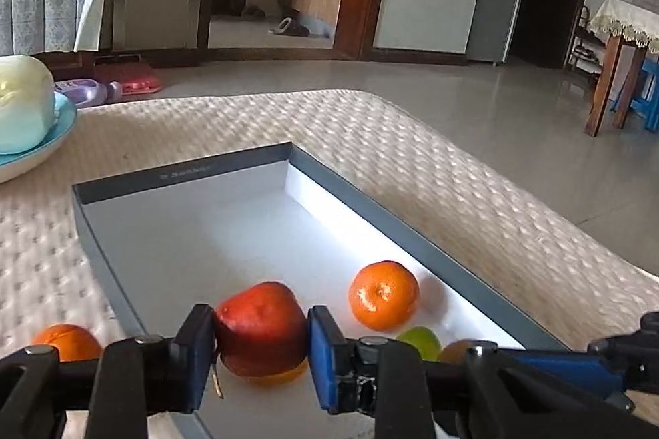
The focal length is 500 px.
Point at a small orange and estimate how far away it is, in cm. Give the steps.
Pixel: (383, 293)
Edge pixels: (365, 326), (402, 265)
Size in pixels = sqrt((402 - 365)**2 + (326 - 265)**2) = 71 px
Actual size ~ 3.9 cm
Distance from the camera = focal length * actual size / size in pixels = 500 * 3.9 / 71 = 27.5 cm
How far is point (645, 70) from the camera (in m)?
2.619
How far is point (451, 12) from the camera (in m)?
2.826
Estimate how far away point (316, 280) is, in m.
0.313
